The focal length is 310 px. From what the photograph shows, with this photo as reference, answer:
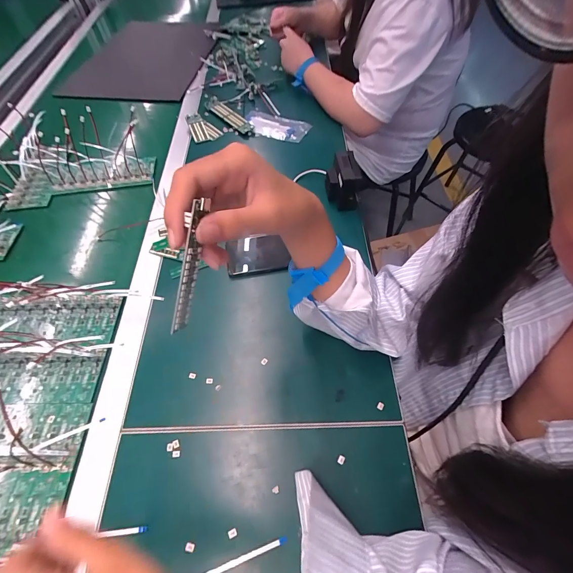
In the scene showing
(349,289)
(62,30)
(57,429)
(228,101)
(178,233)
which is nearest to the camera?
(178,233)

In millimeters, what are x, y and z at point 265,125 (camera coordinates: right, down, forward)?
(-47, -356, 684)

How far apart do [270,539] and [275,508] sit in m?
0.03

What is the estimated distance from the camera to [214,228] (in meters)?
0.18

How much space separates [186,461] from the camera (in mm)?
365

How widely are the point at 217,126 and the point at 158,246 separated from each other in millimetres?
340

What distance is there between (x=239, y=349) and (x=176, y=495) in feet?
0.59

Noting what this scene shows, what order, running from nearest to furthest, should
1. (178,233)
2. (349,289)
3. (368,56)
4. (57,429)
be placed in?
1. (178,233)
2. (349,289)
3. (57,429)
4. (368,56)

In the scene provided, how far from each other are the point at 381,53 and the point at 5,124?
2.406 feet

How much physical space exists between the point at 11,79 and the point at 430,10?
1.16 m

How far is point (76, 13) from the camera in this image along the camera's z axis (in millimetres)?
1000

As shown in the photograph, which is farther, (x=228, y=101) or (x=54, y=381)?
(x=228, y=101)

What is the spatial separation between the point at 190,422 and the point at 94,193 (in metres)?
0.52

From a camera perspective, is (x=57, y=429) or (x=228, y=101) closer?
(x=57, y=429)

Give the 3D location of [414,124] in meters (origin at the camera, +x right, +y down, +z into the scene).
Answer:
(0.330, -0.418, 0.796)

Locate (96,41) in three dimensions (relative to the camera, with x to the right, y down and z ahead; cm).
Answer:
(-60.9, -78.7, 99.3)

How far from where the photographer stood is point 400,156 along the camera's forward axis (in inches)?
34.60

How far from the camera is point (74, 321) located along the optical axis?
45.5cm

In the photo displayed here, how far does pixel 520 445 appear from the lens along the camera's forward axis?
8.57 inches

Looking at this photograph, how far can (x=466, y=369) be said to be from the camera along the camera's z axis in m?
0.31

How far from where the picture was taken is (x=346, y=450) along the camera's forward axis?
1.201 feet

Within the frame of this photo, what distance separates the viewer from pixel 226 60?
31.22 inches

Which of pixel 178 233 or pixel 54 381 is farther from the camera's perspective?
pixel 54 381
